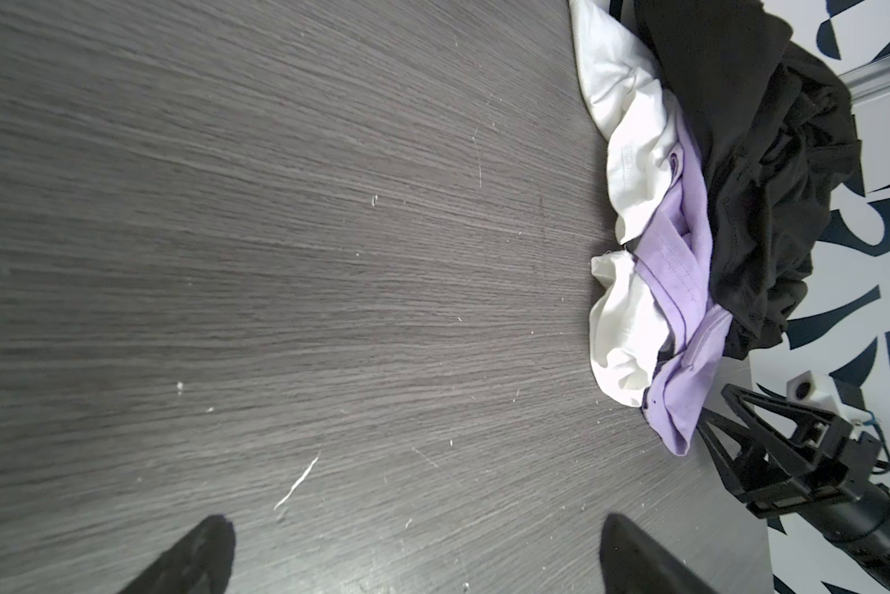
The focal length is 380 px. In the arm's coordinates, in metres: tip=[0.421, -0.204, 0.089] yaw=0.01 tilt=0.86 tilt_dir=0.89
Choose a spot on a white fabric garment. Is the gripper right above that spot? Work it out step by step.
White fabric garment: at (628, 325)
Where the gripper would land: (298, 484)
Offset right in the image ≈ 0.227 m
Offset up in the image ≈ 0.077 m
Image right, in the arm's axes = (cos(yaw), sin(yaw)) = (cos(0.01), sin(0.01)) = (1.000, 0.010)
Image up, in the arm's axes = (-sin(yaw), cos(yaw)) = (-0.010, 1.000)
Move = offset right × image right + offset up × image up = 0.227 × (1.000, 0.010) + 0.077 × (-0.010, 1.000) = (0.226, 0.079) m
Target = tip + move = (0.421, -0.204) + (0.226, 0.079) = (0.647, -0.125) m
Length of the move = √(0.226² + 0.079²) = 0.239 m
Lined up (within 0.02 m)? 0.239 ≥ 0.02, so no
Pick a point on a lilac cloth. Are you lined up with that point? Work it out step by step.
Lilac cloth: at (673, 251)
Where the gripper would land: (298, 484)
Offset right in the image ≈ 0.275 m
Offset up in the image ≈ 0.133 m
Image right, in the arm's axes = (cos(yaw), sin(yaw)) = (cos(0.01), sin(0.01)) = (1.000, 0.010)
Image up, in the arm's axes = (-sin(yaw), cos(yaw)) = (-0.010, 1.000)
Move = offset right × image right + offset up × image up = 0.275 × (1.000, 0.010) + 0.133 × (-0.010, 1.000) = (0.274, 0.136) m
Target = tip + move = (0.421, -0.204) + (0.274, 0.136) = (0.695, -0.068) m
Length of the move = √(0.274² + 0.136²) = 0.306 m
Lined up (within 0.02 m)? 0.306 ≥ 0.02, so no
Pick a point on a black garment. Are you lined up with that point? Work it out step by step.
Black garment: at (766, 104)
Where the gripper would land: (298, 484)
Offset right in the image ≈ 0.347 m
Offset up in the image ≈ 0.253 m
Image right, in the arm's axes = (cos(yaw), sin(yaw)) = (cos(0.01), sin(0.01)) = (1.000, 0.010)
Image up, in the arm's axes = (-sin(yaw), cos(yaw)) = (-0.010, 1.000)
Move = offset right × image right + offset up × image up = 0.347 × (1.000, 0.010) + 0.253 × (-0.010, 1.000) = (0.344, 0.256) m
Target = tip + move = (0.421, -0.204) + (0.344, 0.256) = (0.765, 0.052) m
Length of the move = √(0.344² + 0.256²) = 0.429 m
Lined up (within 0.02 m)? 0.429 ≥ 0.02, so no
